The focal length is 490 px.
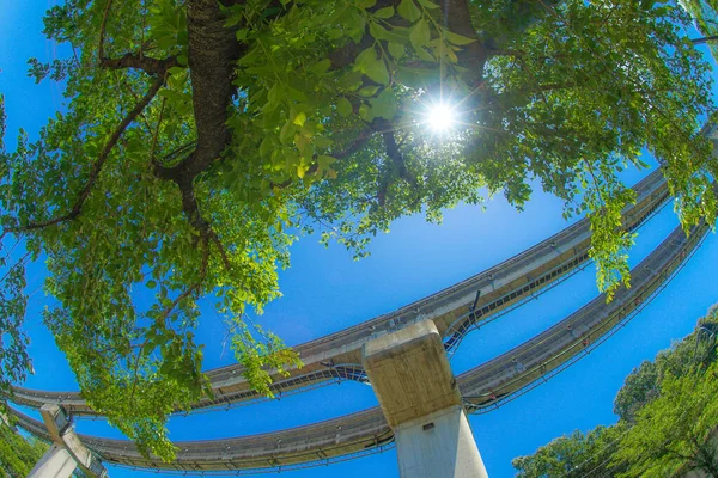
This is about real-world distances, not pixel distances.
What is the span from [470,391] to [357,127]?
44.0 ft

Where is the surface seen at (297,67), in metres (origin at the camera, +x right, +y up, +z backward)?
(-0.41, 1.13, -3.25)

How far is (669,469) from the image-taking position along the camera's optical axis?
20328 mm

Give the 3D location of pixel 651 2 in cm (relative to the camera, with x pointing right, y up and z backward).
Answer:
(250, 202, -420)

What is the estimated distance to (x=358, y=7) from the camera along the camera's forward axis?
2.08 metres

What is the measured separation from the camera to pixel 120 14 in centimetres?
519

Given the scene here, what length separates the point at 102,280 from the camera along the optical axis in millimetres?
4992

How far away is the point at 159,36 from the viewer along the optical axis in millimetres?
3279

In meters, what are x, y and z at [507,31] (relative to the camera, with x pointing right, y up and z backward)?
(1.65, 2.31, -5.46)

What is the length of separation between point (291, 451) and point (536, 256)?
13.0 metres

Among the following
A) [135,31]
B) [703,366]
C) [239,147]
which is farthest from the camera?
[703,366]

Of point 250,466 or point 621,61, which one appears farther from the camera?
point 250,466

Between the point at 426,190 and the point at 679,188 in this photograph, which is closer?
the point at 679,188

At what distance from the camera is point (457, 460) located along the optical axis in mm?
8984

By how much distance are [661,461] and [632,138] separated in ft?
66.8

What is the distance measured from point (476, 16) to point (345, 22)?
4052mm

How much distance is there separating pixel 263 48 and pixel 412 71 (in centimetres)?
83

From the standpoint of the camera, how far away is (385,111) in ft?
8.82

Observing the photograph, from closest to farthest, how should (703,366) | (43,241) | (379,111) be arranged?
(379,111)
(43,241)
(703,366)

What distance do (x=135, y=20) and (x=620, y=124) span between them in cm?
527

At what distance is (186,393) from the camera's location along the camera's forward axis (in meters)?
7.56

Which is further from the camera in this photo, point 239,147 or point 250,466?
point 250,466

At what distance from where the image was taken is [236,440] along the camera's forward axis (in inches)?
907
